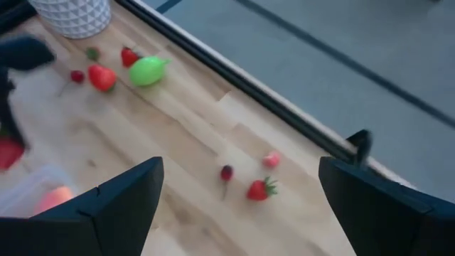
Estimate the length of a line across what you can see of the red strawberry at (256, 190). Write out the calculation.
Physical span ≈ 4.5 cm
Endpoints: (246, 194), (273, 185)
Apparent span = √((273 − 246)² + (194 − 185)²) = 28 px
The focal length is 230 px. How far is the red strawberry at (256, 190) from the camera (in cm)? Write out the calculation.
Depth = focal length × physical span ÷ apparent span = 230 × 4.5 ÷ 28 = 37.0 cm
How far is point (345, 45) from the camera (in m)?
1.635
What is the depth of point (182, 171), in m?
0.387
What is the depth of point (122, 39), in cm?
49.4
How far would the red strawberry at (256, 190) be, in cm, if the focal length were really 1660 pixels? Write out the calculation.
Depth = focal length × physical span ÷ apparent span = 1660 × 4.5 ÷ 28 = 266.8 cm
